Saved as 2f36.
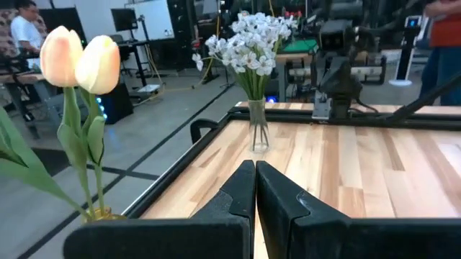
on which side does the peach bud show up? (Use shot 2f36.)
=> left
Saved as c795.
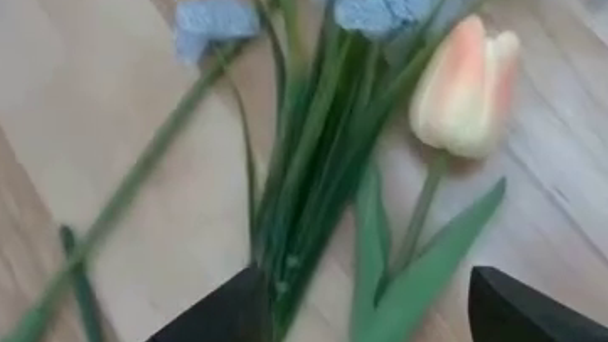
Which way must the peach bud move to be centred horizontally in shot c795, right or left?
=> left
